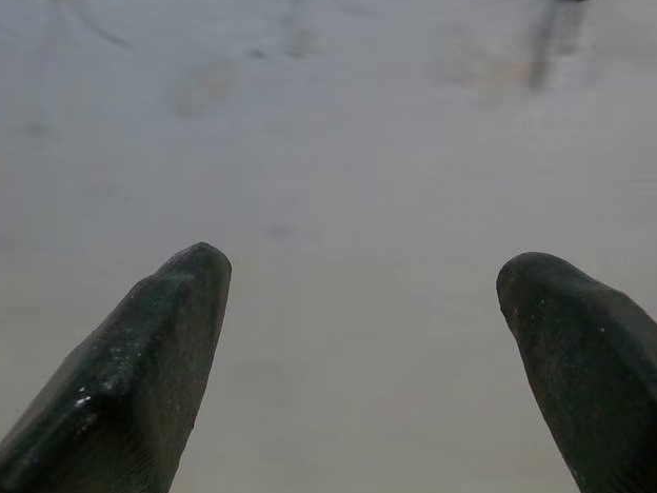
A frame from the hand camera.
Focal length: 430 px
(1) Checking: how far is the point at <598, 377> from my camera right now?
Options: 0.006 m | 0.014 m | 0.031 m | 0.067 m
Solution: 0.067 m
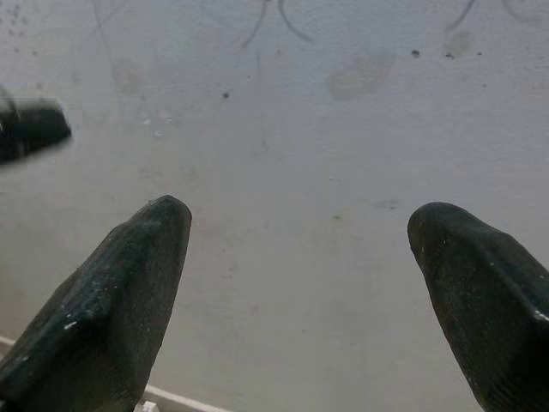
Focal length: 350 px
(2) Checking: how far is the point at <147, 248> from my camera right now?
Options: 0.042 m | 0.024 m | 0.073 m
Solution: 0.073 m
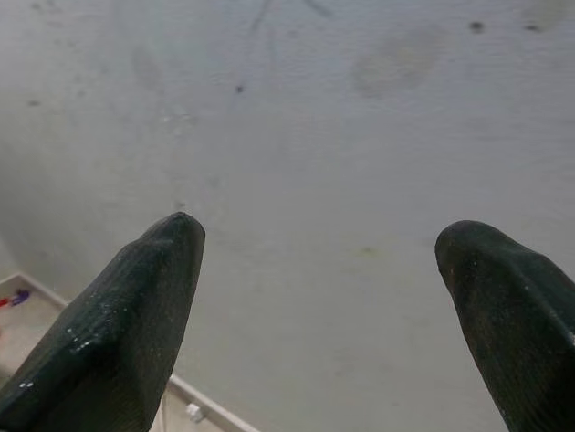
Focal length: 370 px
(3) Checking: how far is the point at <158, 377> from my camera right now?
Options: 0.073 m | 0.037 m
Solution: 0.073 m
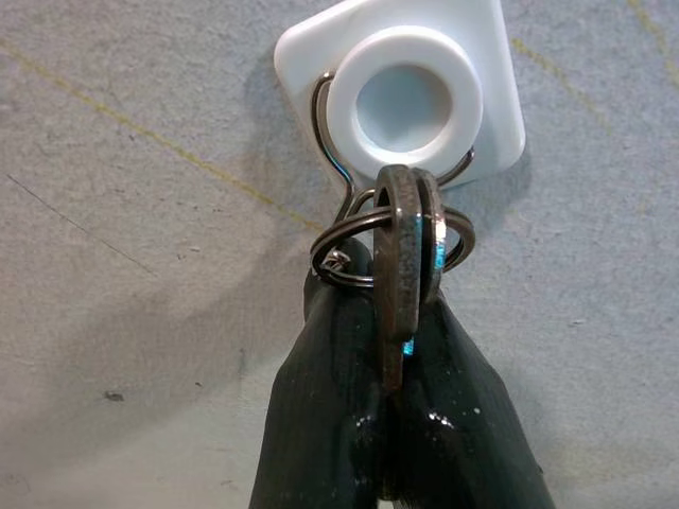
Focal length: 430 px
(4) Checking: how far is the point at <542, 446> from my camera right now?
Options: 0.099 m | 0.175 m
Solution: 0.175 m
